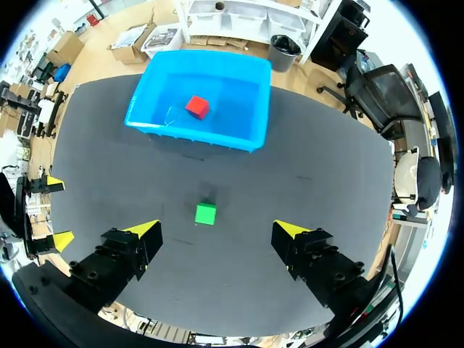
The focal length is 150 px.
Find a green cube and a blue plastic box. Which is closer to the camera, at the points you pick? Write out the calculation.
Green cube: at (205, 215), depth ≈ 23.6 cm
Blue plastic box: at (233, 80), depth ≈ 27.9 cm
Compare the depths: 23.6 < 27.9
Closer: green cube
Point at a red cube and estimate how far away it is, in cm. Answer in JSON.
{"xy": [199, 106], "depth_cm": 24.5}
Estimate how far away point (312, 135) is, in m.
0.271
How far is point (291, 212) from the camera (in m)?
0.261
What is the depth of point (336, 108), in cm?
100.0
